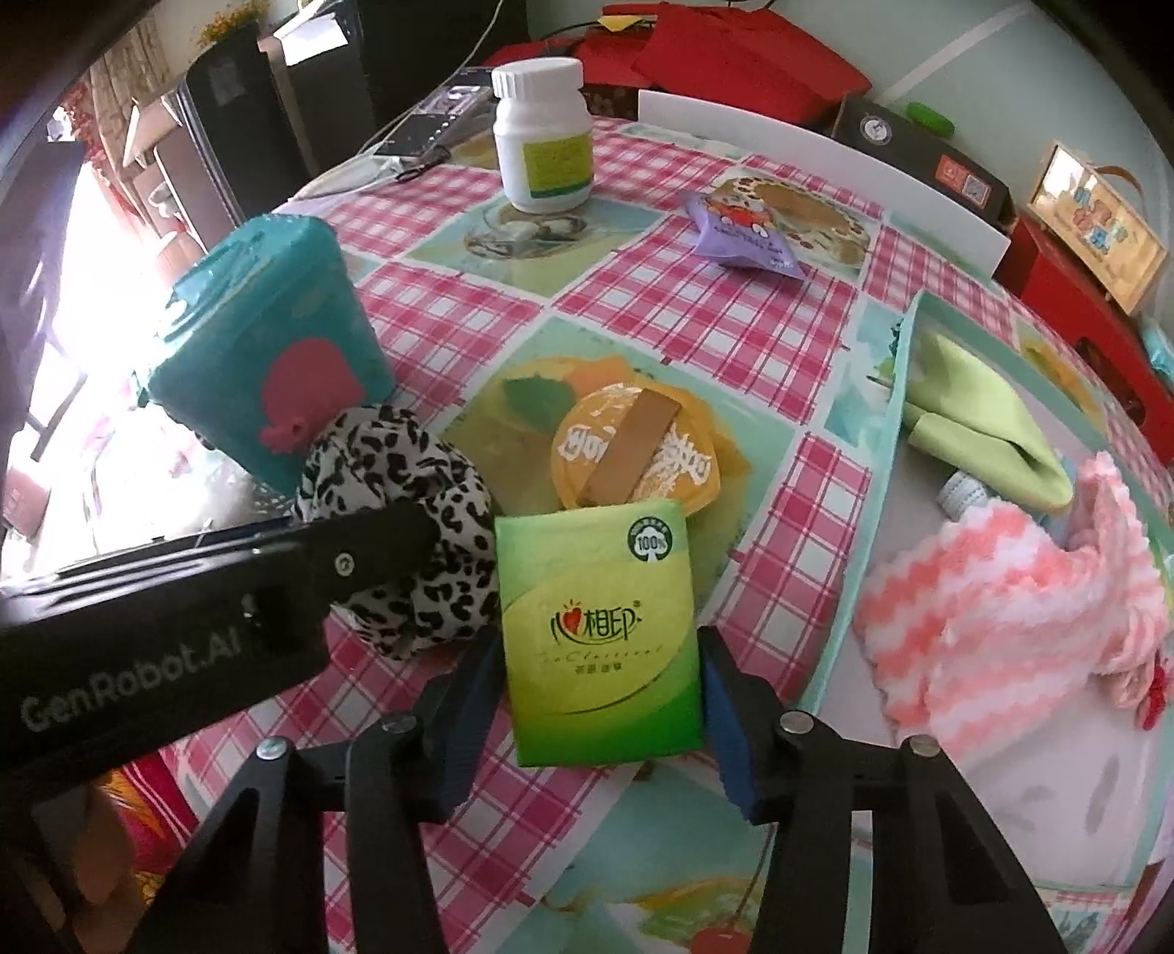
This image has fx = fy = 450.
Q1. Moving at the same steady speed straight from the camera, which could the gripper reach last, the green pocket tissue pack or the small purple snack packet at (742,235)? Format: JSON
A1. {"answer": "the small purple snack packet"}

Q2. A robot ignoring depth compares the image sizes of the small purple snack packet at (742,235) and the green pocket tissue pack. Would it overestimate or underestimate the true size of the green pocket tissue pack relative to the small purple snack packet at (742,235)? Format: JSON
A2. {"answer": "overestimate"}

